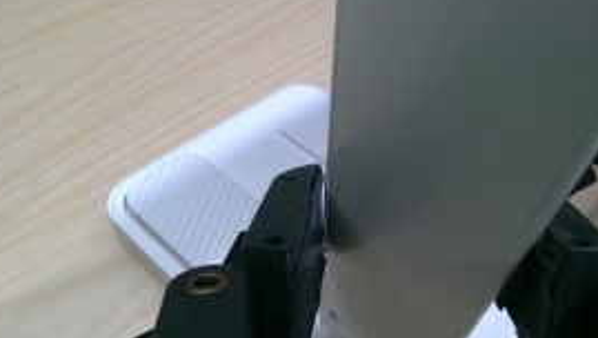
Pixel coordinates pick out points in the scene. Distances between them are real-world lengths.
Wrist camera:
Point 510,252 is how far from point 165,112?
225 mm
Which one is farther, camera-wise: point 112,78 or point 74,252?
Point 112,78
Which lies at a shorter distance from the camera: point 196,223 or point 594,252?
Point 594,252
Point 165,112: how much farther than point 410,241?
181 mm
